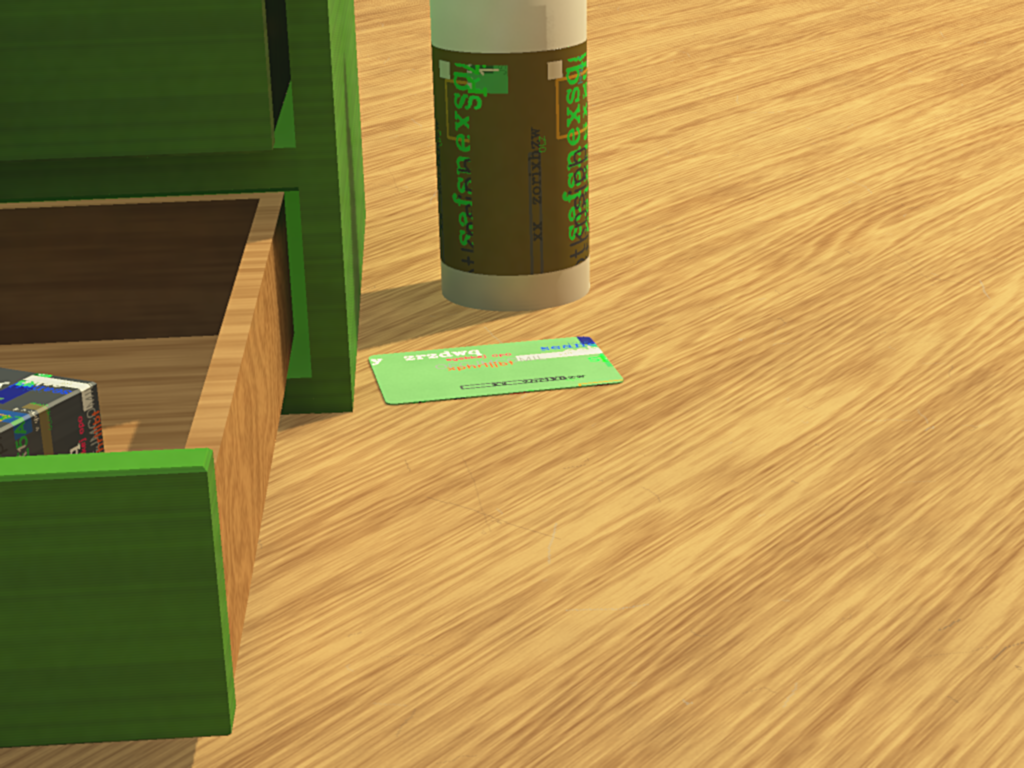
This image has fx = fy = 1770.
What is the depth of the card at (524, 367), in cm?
65.6
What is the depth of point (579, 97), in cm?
70.3
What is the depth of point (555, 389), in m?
0.628
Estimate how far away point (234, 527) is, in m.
0.427
